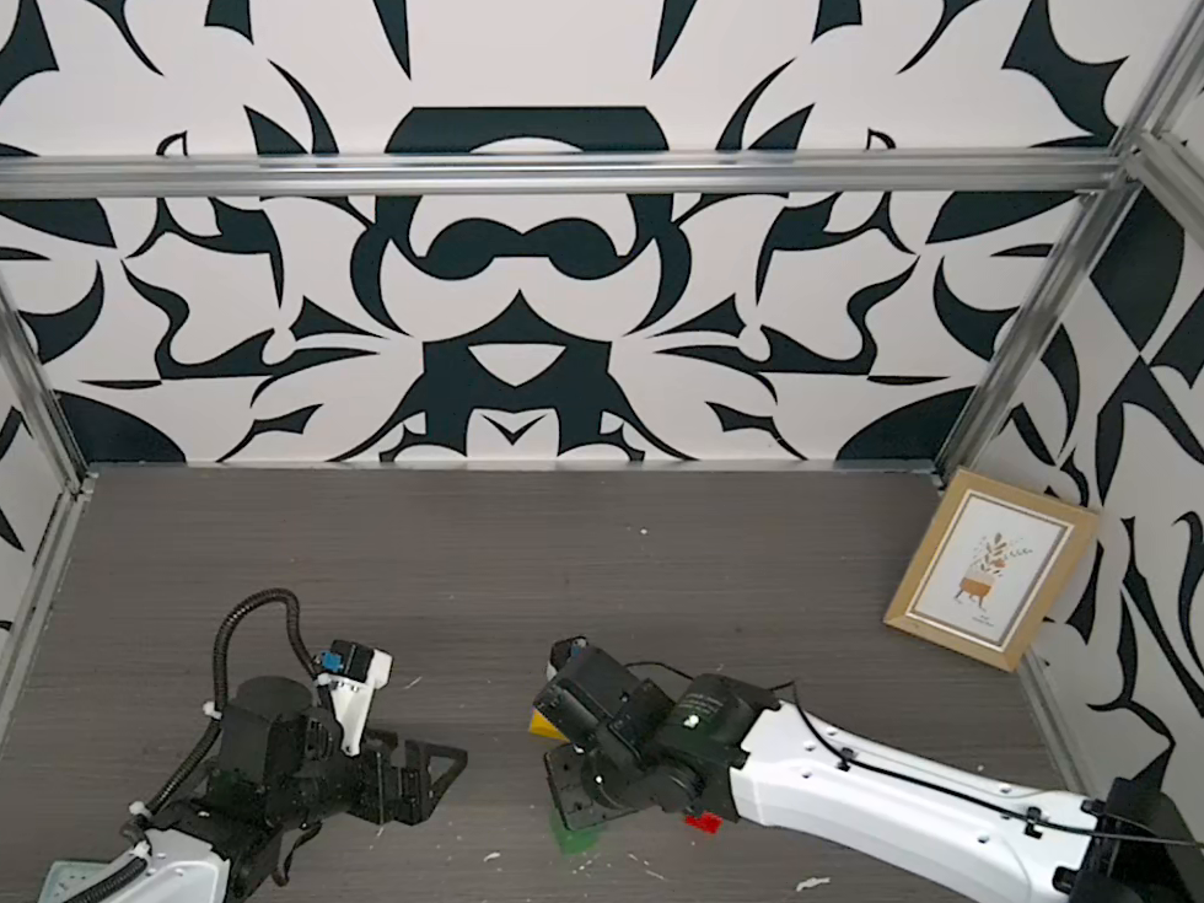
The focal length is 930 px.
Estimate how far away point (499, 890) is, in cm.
89.2
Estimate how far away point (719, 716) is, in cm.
58.4
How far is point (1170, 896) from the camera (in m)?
0.480
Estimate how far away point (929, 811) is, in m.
0.493
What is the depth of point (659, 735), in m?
0.594
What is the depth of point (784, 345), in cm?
113.1
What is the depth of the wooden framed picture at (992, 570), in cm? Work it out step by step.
Edge pixels: (960, 652), (1025, 488)
Actual span ≈ 19.1 cm
Span in pixels = sqrt((1025 - 960)^2 + (652 - 488)^2) = 176 px
Depth = focal length * actual span / span in pixels = 930 * 19.1 / 176 = 100.9 cm
